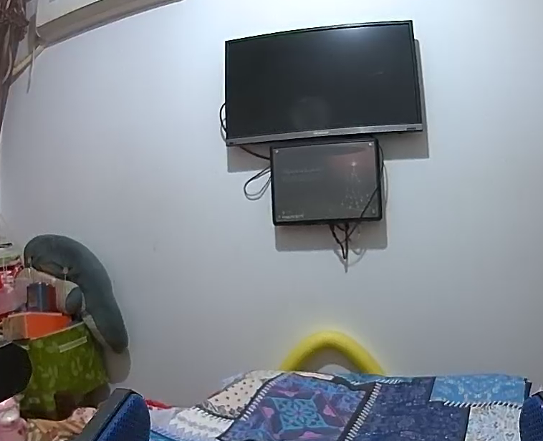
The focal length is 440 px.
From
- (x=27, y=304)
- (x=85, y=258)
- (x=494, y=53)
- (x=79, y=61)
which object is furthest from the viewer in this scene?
(x=79, y=61)

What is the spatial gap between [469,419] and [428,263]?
0.898 metres

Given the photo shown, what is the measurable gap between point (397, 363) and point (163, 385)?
39.12 inches

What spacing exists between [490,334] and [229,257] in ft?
3.384

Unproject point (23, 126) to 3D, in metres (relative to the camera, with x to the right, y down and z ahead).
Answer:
(-1.306, -0.519, 2.030)

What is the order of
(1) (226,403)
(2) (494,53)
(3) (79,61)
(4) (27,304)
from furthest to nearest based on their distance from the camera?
(3) (79,61) > (4) (27,304) > (2) (494,53) > (1) (226,403)

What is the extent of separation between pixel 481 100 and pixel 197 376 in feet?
5.117

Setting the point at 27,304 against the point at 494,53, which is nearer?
the point at 494,53

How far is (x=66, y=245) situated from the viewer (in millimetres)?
1762

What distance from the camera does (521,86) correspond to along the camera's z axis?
1417 mm

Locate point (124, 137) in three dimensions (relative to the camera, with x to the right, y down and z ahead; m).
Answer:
(-0.647, -0.369, 1.850)

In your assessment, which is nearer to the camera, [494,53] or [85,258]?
[494,53]

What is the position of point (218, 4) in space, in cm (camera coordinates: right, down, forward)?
(-24.9, -93.2, 174.8)

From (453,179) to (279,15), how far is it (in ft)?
3.107

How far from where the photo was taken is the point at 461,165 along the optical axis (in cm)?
148.1

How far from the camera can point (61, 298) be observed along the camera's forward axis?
5.477 ft

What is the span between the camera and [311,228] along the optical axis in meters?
1.629

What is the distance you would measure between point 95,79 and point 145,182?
1.968ft

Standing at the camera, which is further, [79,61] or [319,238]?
[79,61]

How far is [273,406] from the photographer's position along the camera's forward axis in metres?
0.766

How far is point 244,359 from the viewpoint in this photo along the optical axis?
5.551 ft

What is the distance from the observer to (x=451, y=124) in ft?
4.895

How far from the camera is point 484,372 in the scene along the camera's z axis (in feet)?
4.730
